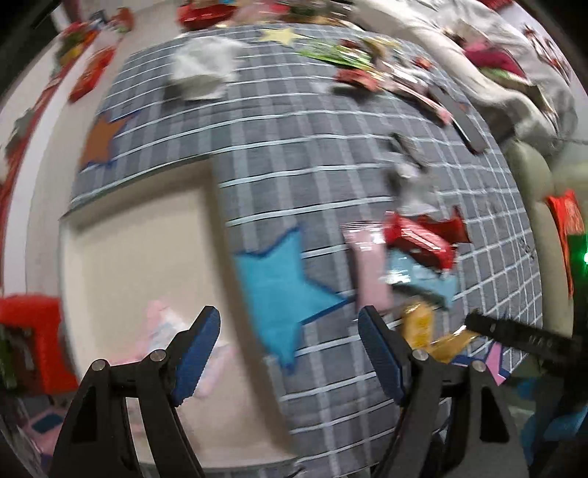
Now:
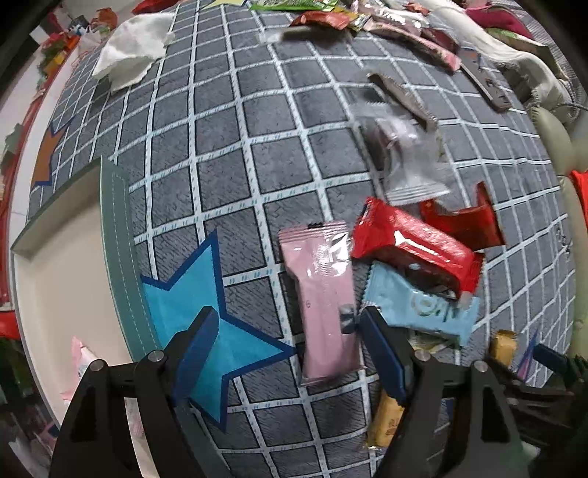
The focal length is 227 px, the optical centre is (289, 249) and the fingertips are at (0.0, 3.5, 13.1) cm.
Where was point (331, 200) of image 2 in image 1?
[370, 210]
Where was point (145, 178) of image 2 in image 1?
[236, 180]
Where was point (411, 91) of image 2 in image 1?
[415, 142]
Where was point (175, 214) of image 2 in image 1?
[264, 208]
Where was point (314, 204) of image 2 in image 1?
[360, 211]
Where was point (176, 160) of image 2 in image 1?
[263, 172]
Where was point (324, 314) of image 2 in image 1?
[369, 276]
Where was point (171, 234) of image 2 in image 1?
[262, 221]
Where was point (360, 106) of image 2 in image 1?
[384, 153]
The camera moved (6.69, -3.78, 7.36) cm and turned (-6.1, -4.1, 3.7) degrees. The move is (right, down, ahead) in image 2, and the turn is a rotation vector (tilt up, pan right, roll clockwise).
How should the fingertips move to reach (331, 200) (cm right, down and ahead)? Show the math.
In image 1: (370, 210)
Lens distortion: too large to triangulate
Depth ≈ 13.6 cm
Right of the camera = (x - centre x) × depth / focal length = (331 - 289) × 13.6 / 227 = 2.5 cm
Down from the camera = (y - centre y) × depth / focal length = (200 - 249) × 13.6 / 227 = -2.9 cm
From the fingertips = (right, down, depth) - fingertips = (2.5, -2.9, 13.6) - (0.0, 3.5, 13.1) = (2.5, -6.4, 0.5) cm
Would the fingertips close on that exact spot? no
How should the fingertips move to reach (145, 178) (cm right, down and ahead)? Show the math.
In image 1: (236, 180)
Lens distortion: too large to triangulate
Depth ≈ 14.1 cm
Right of the camera ≈ -11.0 cm
Down from the camera ≈ -5.4 cm
From the fingertips = (right, down, depth) - fingertips = (-11.0, -5.4, 14.1) - (0.0, 3.5, 13.1) = (-11.0, -8.9, 1.0) cm
Would the fingertips close on that exact spot? no
